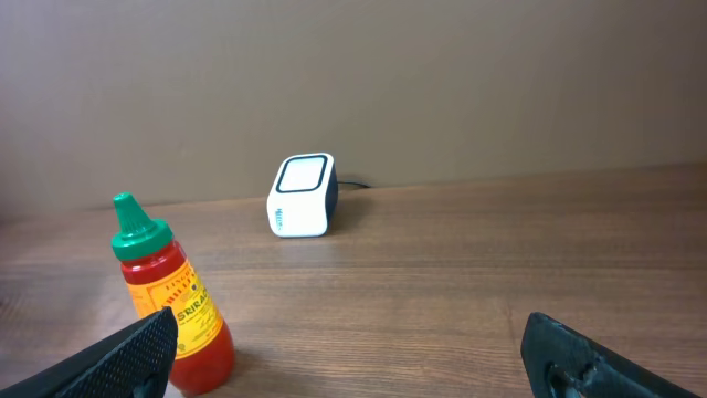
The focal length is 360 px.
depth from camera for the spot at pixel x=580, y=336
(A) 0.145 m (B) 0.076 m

B

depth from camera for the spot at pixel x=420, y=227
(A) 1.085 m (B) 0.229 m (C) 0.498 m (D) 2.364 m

C

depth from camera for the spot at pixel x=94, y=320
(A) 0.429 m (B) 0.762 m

A

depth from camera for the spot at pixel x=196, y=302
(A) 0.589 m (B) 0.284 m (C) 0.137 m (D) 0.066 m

B

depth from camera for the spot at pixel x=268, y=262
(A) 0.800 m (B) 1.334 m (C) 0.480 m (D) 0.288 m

C

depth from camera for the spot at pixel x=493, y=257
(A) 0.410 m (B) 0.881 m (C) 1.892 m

A

